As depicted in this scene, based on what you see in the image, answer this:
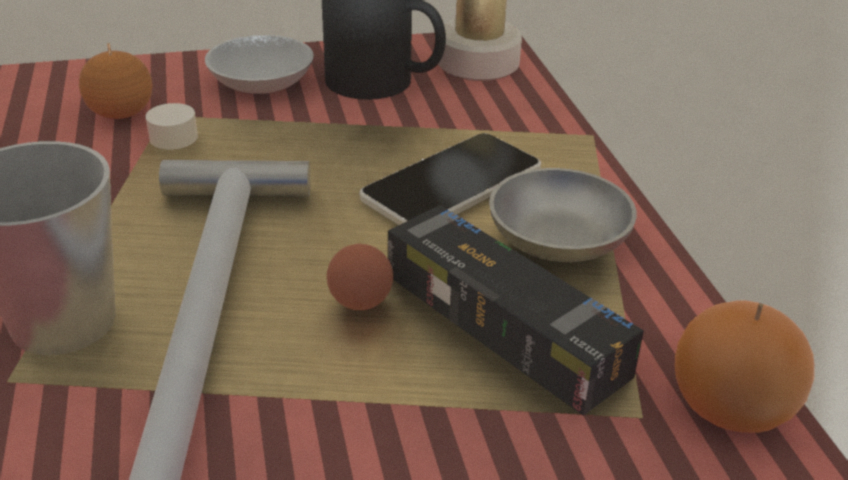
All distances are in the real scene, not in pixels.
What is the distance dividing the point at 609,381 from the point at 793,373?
10.1cm

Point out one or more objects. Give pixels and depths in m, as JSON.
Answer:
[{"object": "ball", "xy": [359, 276], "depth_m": 0.595}, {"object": "cylinder", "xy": [171, 126], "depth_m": 0.774}]

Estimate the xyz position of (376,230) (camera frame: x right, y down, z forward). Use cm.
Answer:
(-3.5, -0.7, 69.7)

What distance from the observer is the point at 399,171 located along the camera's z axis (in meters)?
0.75

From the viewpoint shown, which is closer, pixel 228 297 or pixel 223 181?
pixel 228 297

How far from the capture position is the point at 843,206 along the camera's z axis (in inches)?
92.17

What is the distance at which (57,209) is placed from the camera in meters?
0.60

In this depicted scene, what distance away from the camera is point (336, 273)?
600 mm

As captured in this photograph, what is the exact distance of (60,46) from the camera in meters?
3.01

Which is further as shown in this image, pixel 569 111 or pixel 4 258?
pixel 569 111

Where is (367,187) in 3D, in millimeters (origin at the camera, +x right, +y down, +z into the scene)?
(-43, -40, 729)

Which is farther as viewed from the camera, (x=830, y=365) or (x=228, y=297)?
(x=830, y=365)

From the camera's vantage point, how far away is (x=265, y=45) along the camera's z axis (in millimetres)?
913

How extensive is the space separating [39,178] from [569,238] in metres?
0.36

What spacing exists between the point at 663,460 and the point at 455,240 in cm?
19.0

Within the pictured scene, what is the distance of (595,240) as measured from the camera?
0.69 metres

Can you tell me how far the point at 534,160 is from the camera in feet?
2.52

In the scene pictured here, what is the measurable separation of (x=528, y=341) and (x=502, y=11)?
1.388 ft
